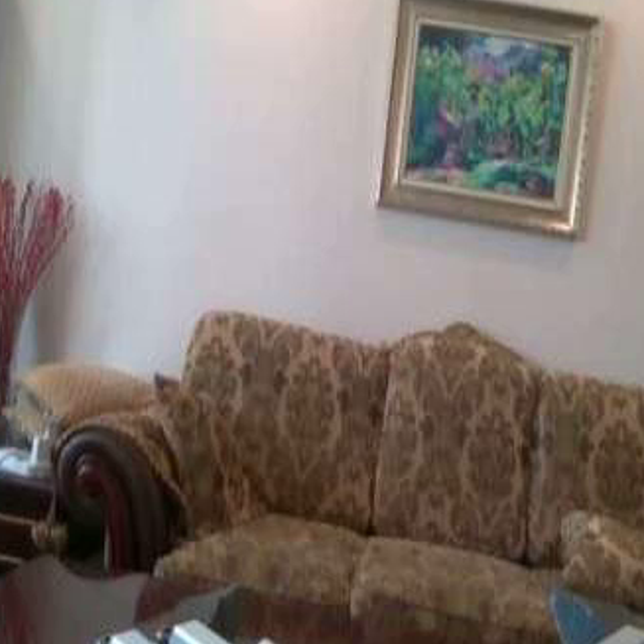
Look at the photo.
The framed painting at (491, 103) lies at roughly 97.5 inches from the camera.
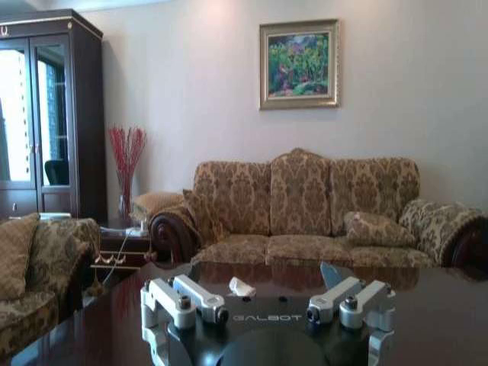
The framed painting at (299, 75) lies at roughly 97.6 inches from the camera.
